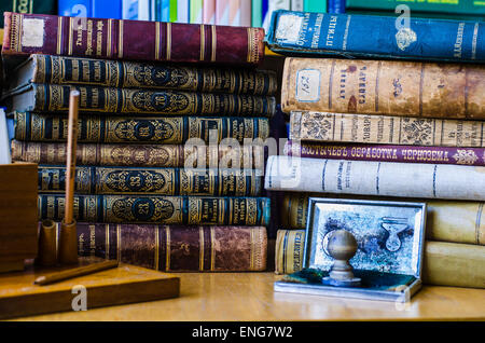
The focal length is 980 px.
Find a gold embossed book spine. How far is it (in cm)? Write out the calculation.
Position in the image: (141, 100)
Edge pixels: (10, 98), (273, 107)
Apparent span = sqrt((273 - 10)^2 + (107 - 98)^2) = 263 px
Actual span ≈ 26.2 cm
Distance from the camera = focal length * actual span / apparent span = 980 * 26.2 / 263 = 97.6 cm
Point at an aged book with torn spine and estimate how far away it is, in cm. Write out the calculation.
Position in the image: (142, 76)
Edge pixels: (17, 69), (276, 82)
Apparent span = sqrt((276 - 17)^2 + (82 - 69)^2) = 259 px
Actual span ≈ 25.7 cm
Distance from the camera = focal length * actual span / apparent span = 980 * 25.7 / 259 = 97.2 cm
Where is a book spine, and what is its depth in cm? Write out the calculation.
Position in the image: (138, 129)
Edge pixels: (15, 127), (267, 129)
Apparent span = sqrt((267 - 15)^2 + (129 - 127)^2) = 252 px
Actual span ≈ 25.1 cm
Distance from the camera = focal length * actual span / apparent span = 980 * 25.1 / 252 = 97.6 cm
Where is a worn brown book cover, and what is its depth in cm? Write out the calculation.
Position in the image: (177, 247)
Edge pixels: (78, 241), (265, 251)
Apparent span = sqrt((265 - 78)^2 + (251 - 241)^2) = 187 px
Actual span ≈ 18.5 cm
Distance from the camera = focal length * actual span / apparent span = 980 * 18.5 / 187 = 97.0 cm
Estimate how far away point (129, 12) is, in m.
1.076
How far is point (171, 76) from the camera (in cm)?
98.0
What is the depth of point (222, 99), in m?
1.000
